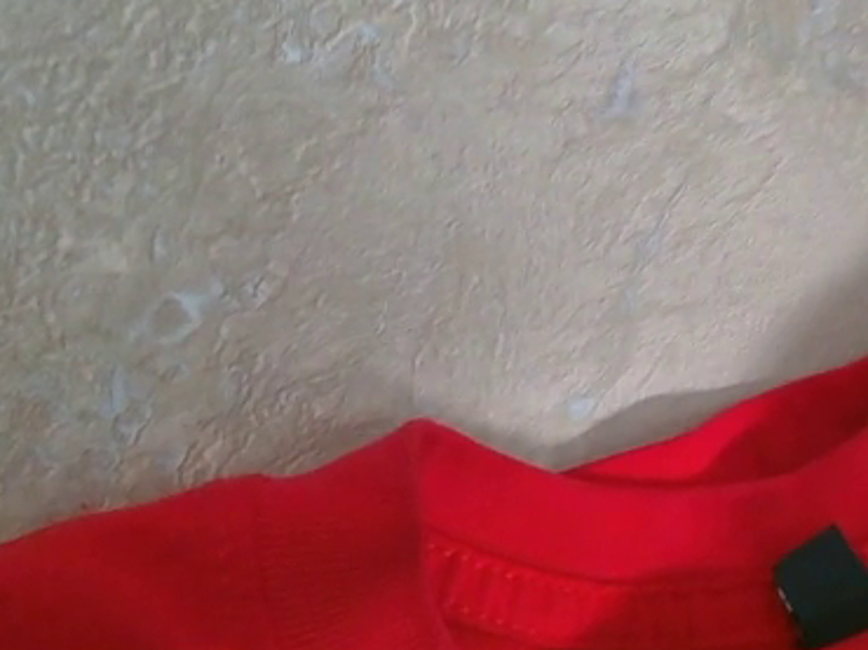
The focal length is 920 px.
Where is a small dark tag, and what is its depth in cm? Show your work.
Location: (831, 585)
Edges: (809, 539), (848, 637)
Size in the image = √((848 − 809)² + (637 − 539)²) = 105 px
Actual size ≈ 1.6 cm
Distance from the camera = focal length × actual size / size in the image = 920 × 1.6 / 105 = 14.0 cm
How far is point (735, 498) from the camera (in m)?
0.148
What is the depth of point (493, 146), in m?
0.140
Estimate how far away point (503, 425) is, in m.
0.141
